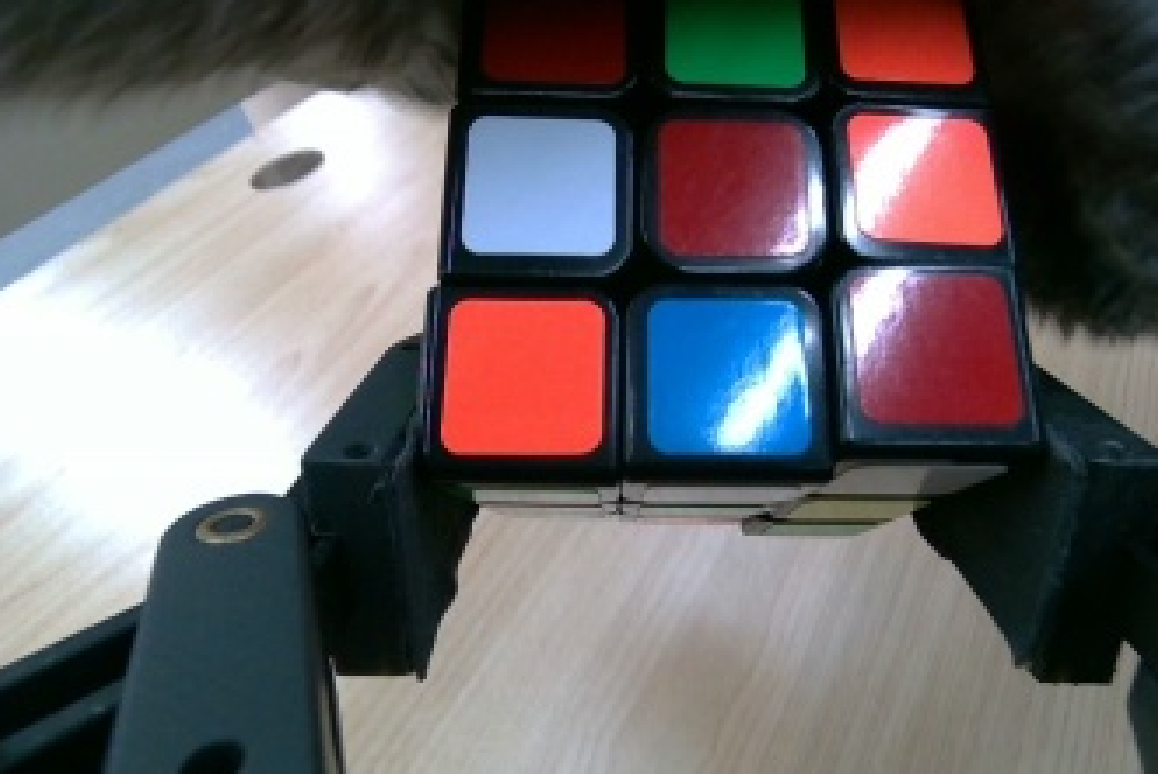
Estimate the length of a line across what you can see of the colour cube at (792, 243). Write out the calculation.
Actual size ≈ 5.8 cm
Edge pixels: (447, 231), (1013, 252)
Size in the image = √((1013 − 447)² + (252 − 231)²) = 566 px
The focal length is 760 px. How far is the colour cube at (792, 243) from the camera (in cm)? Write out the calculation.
Depth = focal length × actual size / size in the image = 760 × 5.8 / 566 = 7.8 cm
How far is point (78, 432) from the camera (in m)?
0.323
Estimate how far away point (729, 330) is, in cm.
7.6
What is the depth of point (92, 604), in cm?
25.1
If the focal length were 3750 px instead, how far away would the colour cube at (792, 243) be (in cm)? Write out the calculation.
Depth = focal length × actual size / size in the image = 3750 × 5.8 / 566 = 38.4 cm
